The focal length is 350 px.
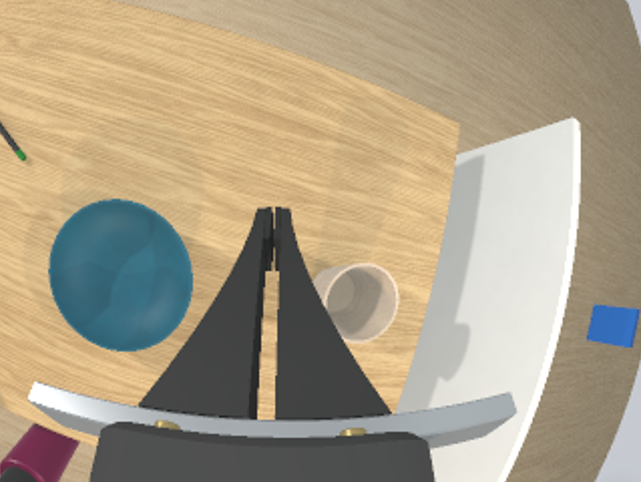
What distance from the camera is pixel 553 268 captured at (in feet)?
1.331

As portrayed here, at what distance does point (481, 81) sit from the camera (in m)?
1.705

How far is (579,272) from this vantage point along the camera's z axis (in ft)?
6.666

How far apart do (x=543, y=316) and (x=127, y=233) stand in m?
0.536

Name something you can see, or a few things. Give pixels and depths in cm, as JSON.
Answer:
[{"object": "bowl", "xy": [121, 276], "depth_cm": 36.5}, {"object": "cup", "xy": [358, 300], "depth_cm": 44.2}]

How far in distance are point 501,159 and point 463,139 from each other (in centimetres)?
124.2

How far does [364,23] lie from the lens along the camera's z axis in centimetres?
147.1

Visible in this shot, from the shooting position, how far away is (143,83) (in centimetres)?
36.6

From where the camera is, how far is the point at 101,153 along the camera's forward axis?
1.164 feet

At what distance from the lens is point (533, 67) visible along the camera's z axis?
1880mm

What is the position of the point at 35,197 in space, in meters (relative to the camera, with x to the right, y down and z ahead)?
(-0.349, -0.040, 0.328)

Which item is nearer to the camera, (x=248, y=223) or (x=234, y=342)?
(x=234, y=342)

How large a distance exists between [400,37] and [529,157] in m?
1.387

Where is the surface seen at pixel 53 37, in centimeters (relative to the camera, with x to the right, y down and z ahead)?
(-36.5, -26.4, 31.7)

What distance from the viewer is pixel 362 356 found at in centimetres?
46.7

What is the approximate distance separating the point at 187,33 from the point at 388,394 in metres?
0.580

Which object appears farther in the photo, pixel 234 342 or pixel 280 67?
pixel 280 67
